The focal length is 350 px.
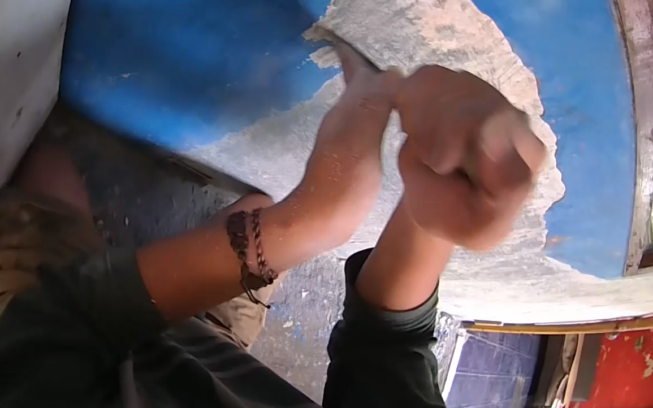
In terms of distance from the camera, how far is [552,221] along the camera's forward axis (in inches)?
19.49

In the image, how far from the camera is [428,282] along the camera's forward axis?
0.270 metres

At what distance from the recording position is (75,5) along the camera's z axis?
0.916ft

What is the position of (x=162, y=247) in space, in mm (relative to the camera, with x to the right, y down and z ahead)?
(-108, 31, 214)

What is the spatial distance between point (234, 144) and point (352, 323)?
0.331 m

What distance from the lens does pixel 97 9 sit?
284 millimetres

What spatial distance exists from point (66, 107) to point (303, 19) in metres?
0.575

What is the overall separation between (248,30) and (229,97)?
0.121m

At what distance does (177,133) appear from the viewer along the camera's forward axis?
20.98 inches

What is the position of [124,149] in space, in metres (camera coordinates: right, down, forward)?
(-0.425, -0.110, 0.642)

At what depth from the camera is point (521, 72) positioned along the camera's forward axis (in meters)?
0.265

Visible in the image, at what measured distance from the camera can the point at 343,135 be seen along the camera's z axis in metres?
0.199

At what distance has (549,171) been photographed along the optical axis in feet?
1.255

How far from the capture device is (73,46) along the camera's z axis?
0.353 meters

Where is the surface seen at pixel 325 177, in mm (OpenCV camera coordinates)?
(0, -15, 200)
